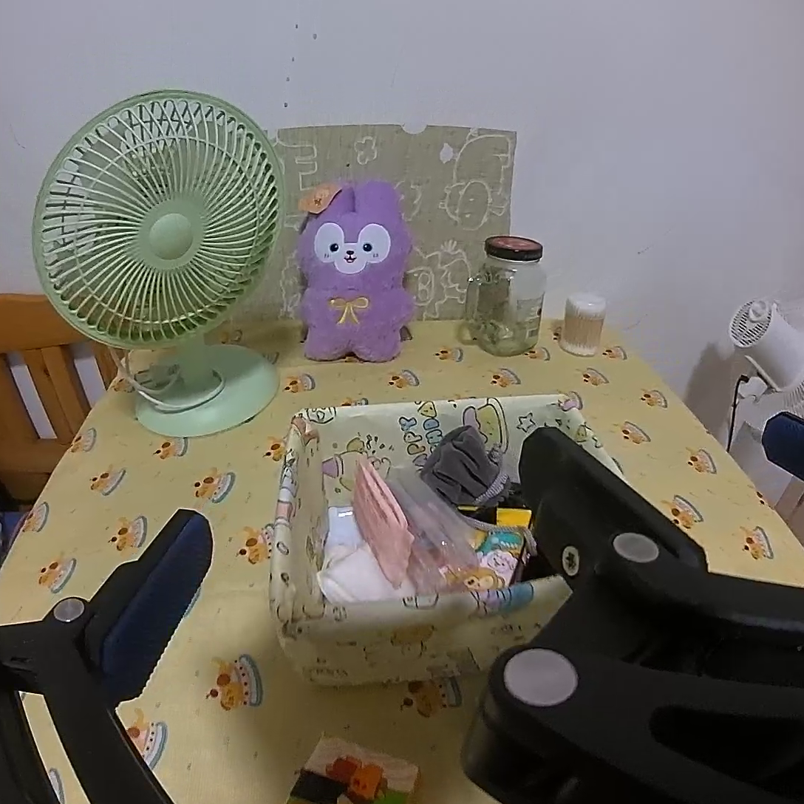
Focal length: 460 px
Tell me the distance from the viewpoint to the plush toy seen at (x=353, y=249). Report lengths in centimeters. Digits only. 51.5
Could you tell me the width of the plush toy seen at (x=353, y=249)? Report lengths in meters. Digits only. 0.122
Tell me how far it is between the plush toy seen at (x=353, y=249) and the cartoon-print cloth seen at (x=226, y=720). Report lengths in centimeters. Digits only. 47.7
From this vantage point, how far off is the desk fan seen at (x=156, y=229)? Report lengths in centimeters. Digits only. 28.4
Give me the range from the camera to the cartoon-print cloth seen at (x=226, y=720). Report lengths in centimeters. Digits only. 19.8
